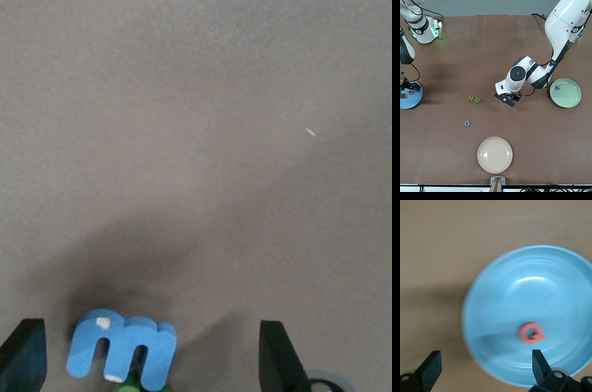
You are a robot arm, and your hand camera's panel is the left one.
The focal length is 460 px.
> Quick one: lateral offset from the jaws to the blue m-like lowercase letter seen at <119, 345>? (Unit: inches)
left 0.4
